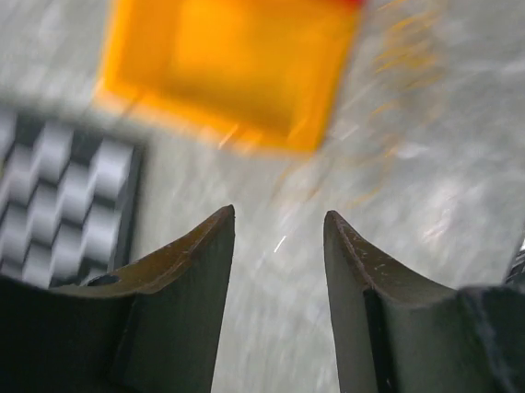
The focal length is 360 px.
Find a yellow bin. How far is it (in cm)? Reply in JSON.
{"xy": [227, 47], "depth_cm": 33.9}
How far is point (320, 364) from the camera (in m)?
0.37
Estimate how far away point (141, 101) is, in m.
0.28
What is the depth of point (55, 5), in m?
0.38
